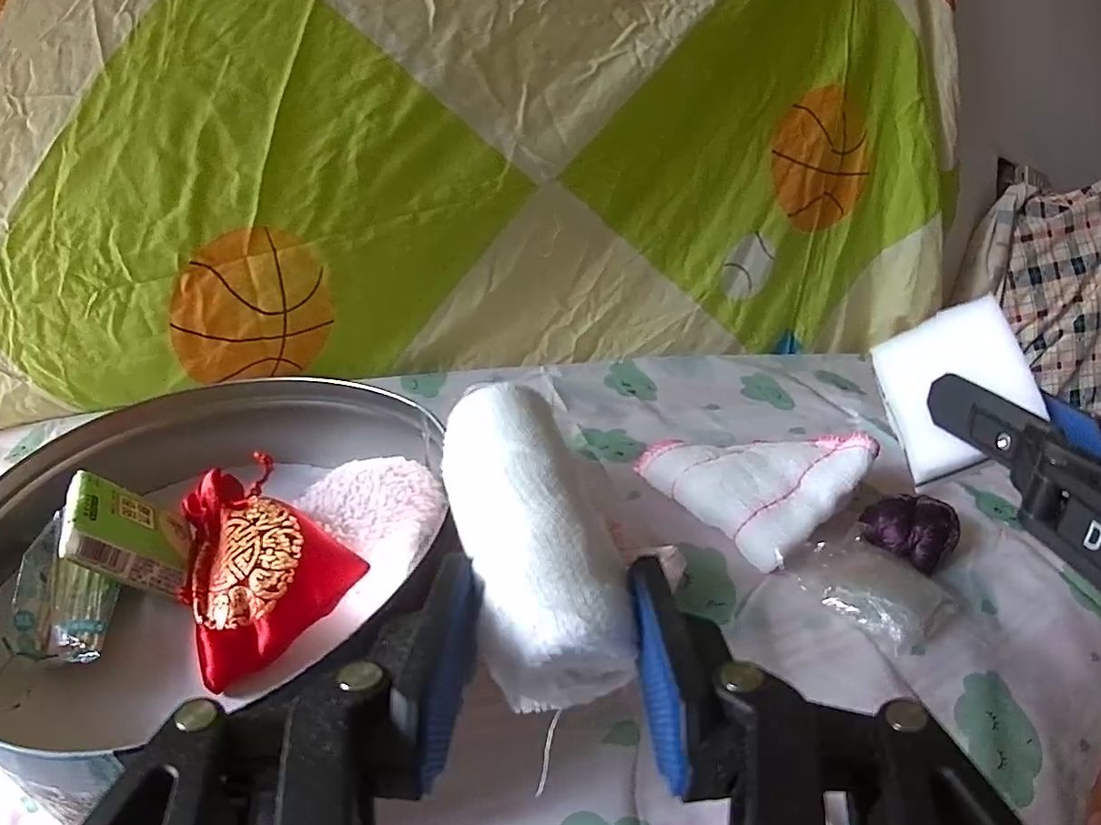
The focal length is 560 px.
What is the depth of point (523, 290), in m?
0.477
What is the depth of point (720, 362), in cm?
52.3
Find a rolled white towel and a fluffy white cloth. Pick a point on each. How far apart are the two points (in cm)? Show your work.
Rolled white towel: at (536, 520), depth ≈ 11.5 cm
Fluffy white cloth: at (377, 507), depth ≈ 24.2 cm
Difference in the image plane ≈ 7.7 cm
Depth difference = 24.2 - 11.5 = 12.7 cm
Total distance = √(difference in the image plane² + depth difference²) = √(7.7² + 12.7²) = 14.9 cm
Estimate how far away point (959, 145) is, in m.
0.472
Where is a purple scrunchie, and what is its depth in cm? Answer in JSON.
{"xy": [914, 529], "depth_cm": 24.2}
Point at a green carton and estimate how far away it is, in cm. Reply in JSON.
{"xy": [113, 529], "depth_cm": 18.4}
